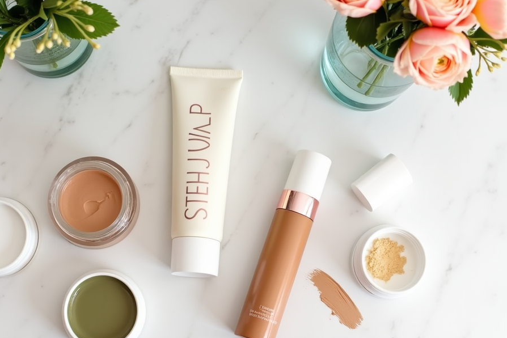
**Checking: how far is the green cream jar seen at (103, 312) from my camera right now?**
The green cream jar seen at (103, 312) sits about 47.3 centimeters away.

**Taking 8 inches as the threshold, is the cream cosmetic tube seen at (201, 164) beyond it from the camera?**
yes

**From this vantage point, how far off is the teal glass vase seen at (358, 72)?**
Its depth is about 46.1 centimeters.

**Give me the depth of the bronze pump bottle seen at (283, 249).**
Around 46.6 centimeters.

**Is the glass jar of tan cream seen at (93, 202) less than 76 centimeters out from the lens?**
yes

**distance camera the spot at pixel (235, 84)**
I'd say 48.4 centimeters.

